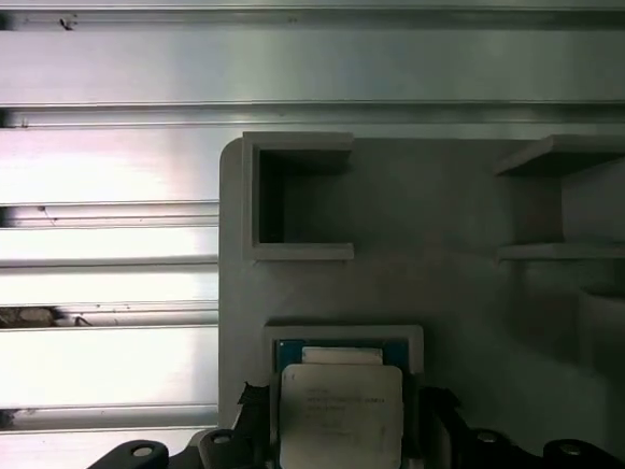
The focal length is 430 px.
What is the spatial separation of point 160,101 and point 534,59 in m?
0.155

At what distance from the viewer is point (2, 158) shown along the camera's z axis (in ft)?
0.561

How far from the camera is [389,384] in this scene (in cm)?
14.8

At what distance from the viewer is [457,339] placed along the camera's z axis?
16.4 centimetres

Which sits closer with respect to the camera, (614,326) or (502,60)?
(614,326)

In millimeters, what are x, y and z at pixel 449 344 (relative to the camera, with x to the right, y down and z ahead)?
(53, 43, 164)

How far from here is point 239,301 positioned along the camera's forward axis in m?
0.163

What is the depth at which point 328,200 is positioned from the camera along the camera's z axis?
0.166 meters

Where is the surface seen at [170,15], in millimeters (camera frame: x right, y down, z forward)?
(-58, -90, 175)

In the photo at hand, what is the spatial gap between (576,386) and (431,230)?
0.084 metres

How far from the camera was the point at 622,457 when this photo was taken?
0.163 meters

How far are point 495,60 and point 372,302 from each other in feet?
0.367

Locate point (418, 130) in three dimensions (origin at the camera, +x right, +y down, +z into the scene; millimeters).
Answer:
(44, -42, 174)

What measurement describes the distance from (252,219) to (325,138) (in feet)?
0.109

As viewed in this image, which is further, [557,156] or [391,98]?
[391,98]

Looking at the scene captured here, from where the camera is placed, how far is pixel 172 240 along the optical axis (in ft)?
0.559

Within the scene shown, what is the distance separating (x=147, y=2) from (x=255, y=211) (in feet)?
0.367

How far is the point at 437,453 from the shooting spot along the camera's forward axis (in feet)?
0.408

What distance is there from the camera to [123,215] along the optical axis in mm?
172

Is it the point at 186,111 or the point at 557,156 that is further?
the point at 186,111

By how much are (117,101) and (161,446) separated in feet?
0.437
